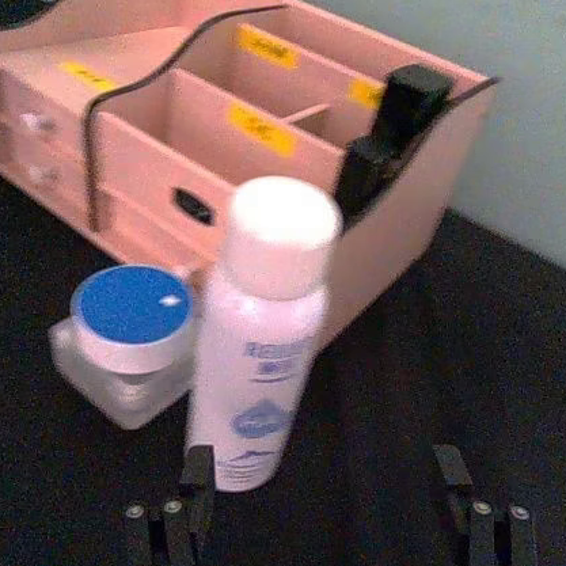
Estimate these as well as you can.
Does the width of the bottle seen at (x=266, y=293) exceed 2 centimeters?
Yes.
